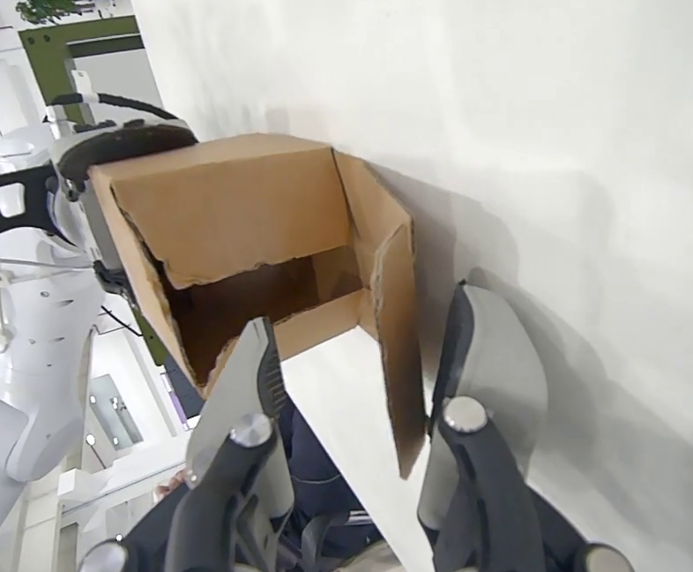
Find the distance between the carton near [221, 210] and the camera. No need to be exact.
Roughly 6 inches.
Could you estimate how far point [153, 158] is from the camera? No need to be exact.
6 inches or so.
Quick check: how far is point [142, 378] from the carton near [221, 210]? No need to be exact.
About 239 inches.
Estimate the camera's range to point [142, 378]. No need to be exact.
Somewhere near 216 inches.
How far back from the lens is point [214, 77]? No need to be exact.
Point [214, 77] sits about 11 inches away.
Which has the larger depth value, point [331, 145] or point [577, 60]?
Point [331, 145] is further.
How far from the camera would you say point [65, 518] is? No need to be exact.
That's 185 inches.
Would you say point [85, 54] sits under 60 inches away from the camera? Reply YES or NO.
YES
